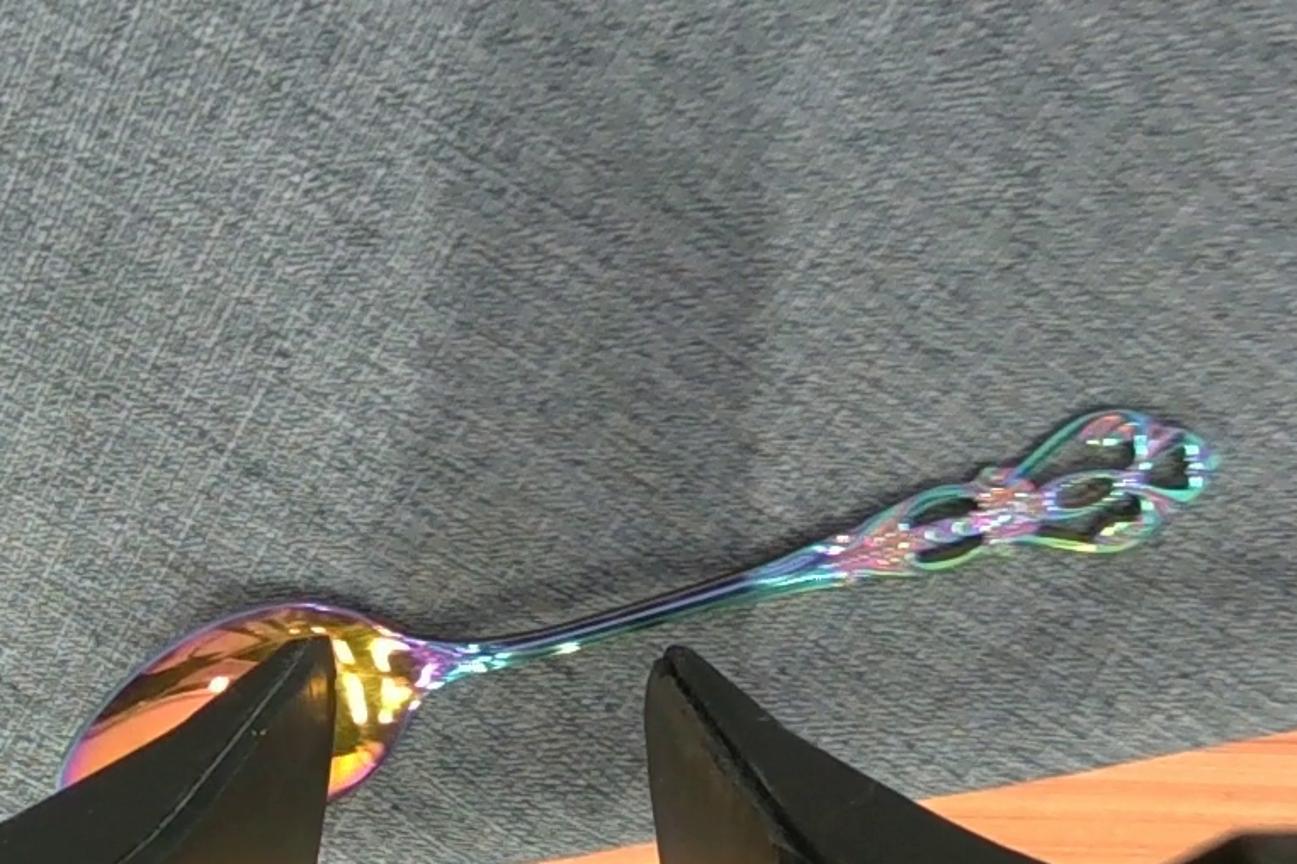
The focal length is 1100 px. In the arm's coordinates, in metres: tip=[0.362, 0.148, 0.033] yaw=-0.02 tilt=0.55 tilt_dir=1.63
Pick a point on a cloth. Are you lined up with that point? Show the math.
Cloth: at (53, 295)
Where the gripper would land: (491, 627)
Error right in the picture ≈ -0.059 m
Error up in the picture ≈ 0.049 m
Picture right, in the arm's axes = (cos(yaw), sin(yaw)) = (cos(-0.02), sin(-0.02)) = (1.000, -0.020)
Picture up, in the arm's axes = (-sin(yaw), cos(yaw)) = (0.020, 1.000)
Move = error right · picture right + error up · picture up = -0.059 · (1.000, -0.020) + 0.049 · (0.020, 1.000) = (-0.058, 0.050) m
New position = tip + move = (0.362, 0.148) + (-0.058, 0.050) = (0.304, 0.198) m
Distance to move = √((-0.058)² + 0.050²) = 0.077 m
Lined up (within 0.02 m)? 0.077 ≥ 0.02, so no
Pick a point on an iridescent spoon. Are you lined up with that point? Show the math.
Iridescent spoon: at (1095, 507)
Where the gripper would land: (491, 627)
Error right in the picture ≈ 0.085 m
Error up in the picture ≈ 0.019 m
Picture right, in the arm's axes = (cos(yaw), sin(yaw)) = (cos(-0.02), sin(-0.02)) = (1.000, -0.020)
Picture up, in the arm's axes = (-sin(yaw), cos(yaw)) = (0.020, 1.000)
Move = error right · picture right + error up · picture up = 0.085 · (1.000, -0.020) + 0.019 · (0.020, 1.000) = (0.085, 0.017) m
New position = tip + move = (0.362, 0.148) + (0.085, 0.017) = (0.447, 0.165) m
Distance to move = √(0.085² + 0.017²) = 0.087 m
Lined up (within 0.02 m)? 0.087 ≥ 0.02, so no
